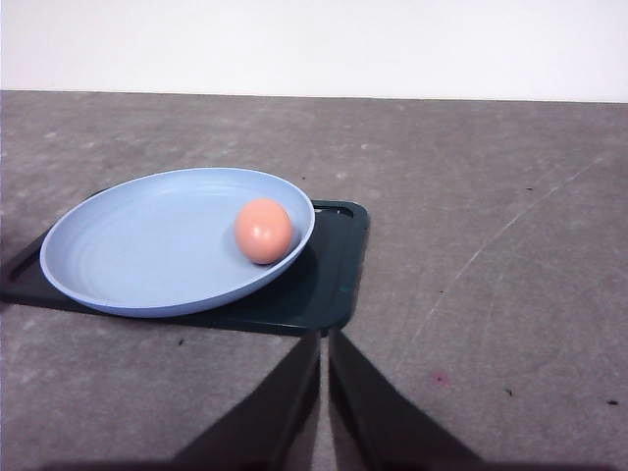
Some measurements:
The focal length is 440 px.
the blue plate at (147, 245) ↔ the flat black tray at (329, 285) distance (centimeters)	15.6
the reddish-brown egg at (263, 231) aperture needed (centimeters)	4.3
